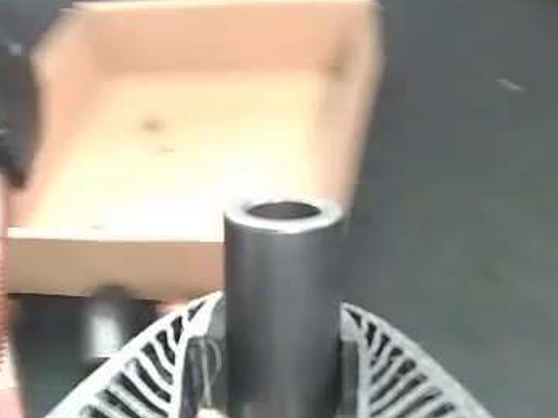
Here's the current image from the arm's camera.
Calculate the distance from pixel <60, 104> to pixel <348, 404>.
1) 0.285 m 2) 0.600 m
1
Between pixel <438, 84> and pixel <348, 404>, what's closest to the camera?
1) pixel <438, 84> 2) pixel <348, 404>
2
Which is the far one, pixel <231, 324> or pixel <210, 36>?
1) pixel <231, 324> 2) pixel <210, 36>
2
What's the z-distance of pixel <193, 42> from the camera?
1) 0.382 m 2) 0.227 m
1
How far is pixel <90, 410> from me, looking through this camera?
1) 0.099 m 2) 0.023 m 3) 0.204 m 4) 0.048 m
1
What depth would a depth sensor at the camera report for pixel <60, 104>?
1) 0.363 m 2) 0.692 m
1
